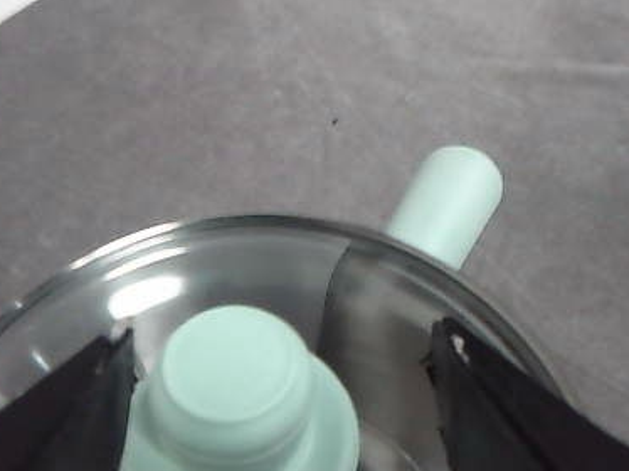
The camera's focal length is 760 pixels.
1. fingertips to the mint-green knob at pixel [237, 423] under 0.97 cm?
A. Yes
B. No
B
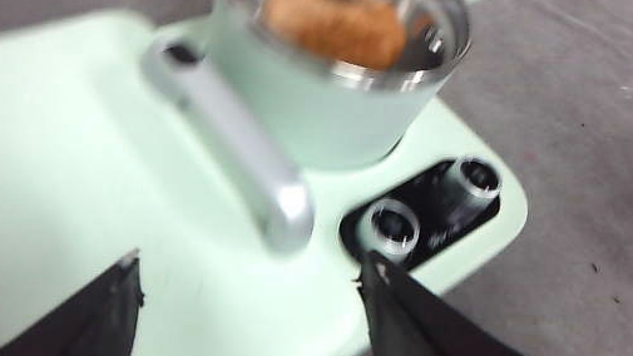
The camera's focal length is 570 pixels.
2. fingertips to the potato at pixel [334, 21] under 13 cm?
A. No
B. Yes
A
